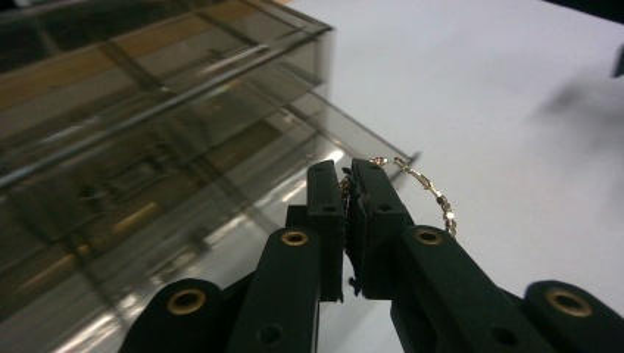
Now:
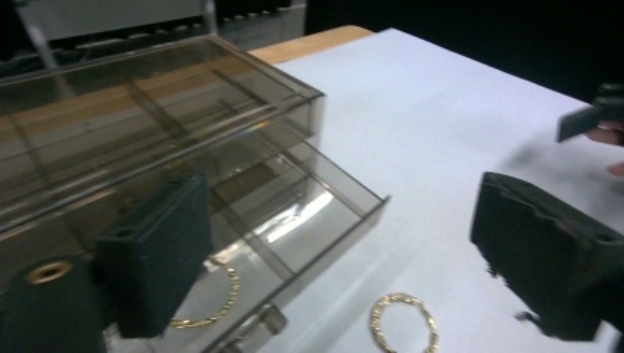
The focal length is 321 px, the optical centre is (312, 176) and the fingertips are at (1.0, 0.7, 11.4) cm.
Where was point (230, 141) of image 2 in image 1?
[218, 95]
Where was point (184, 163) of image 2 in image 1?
[163, 124]
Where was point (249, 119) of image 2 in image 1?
[237, 65]
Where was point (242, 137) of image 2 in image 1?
[232, 89]
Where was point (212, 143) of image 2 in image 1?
[194, 96]
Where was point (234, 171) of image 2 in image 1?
[228, 133]
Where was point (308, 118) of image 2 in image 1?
[314, 61]
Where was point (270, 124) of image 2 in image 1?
[266, 71]
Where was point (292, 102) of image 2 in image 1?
[292, 40]
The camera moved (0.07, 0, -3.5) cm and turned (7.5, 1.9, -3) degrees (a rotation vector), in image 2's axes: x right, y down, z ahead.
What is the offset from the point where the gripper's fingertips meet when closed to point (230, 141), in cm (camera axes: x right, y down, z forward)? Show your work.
Match in image 1: (218, 95)
Lens distortion: small
Without the rotation = (218, 95) rotated by (-7.5, -1.9, 3) degrees = (212, 133)
Parallax in x = 212 - 230 = -18 px
Pixels from centre = 212 - 312 = -100 px
Depth = (focal length * move right - pixels from centre * move ahead) / parallax = (321 * 0.07 - (-100) * (-3.5)) / (-18) = (22.47 - 350) / (-18) = -327.53 / (-18) = 18.2 cm
Right of the camera = (x - centre x) * depth / focal length = (230 - 312) * 18.2 / 321 = -4.6 cm
Down from the camera = (y - centre y) * depth / focal length = (141 - 176) * 18.2 / 321 = -2.0 cm
Offset = (right, down, depth) - fingertips = (-4.6, -2.0, 18.2) - (1.0, 0.7, 11.4) = (-5.6, -2.7, 6.8) cm
If I closed now, would that point be between the fingertips? no
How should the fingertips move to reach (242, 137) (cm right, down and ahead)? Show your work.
Match in image 1: (232, 89)
Lens distortion: small
Without the rotation = (232, 89) rotated by (-7.5, -1.9, 3) degrees = (226, 128)
Parallax in x = 226 - 242 = -16 px
Pixels from centre = 226 - 312 = -86 px
Depth = (focal length * move right - pixels from centre * move ahead) / parallax = (321 * 0.07 - (-86) * (-3.5)) / (-16) = (22.47 - 301) / (-16) = -278.53 / (-16) = 17.4 cm
Right of the camera = (x - centre x) * depth / focal length = (242 - 312) * 17.4 / 321 = -3.8 cm
Down from the camera = (y - centre y) * depth / focal length = (137 - 176) * 17.4 / 321 = -2.1 cm
Offset = (right, down, depth) - fingertips = (-3.8, -2.1, 17.4) - (1.0, 0.7, 11.4) = (-4.8, -2.8, 6.0) cm
If I closed now, would that point be between the fingertips? no
